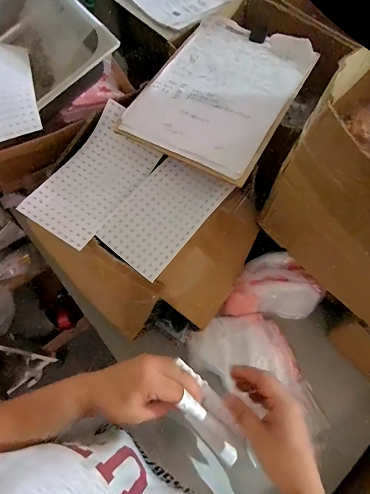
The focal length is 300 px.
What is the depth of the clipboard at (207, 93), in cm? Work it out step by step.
Opposite edges: (286, 34), (204, 170)
Actual size ≈ 26.4 cm
Apparent size = √((286 − 204)² + (170 − 34)²) = 159 px
Depth = focal length × actual size / apparent size = 300 × 26.4 / 159 = 49.8 cm
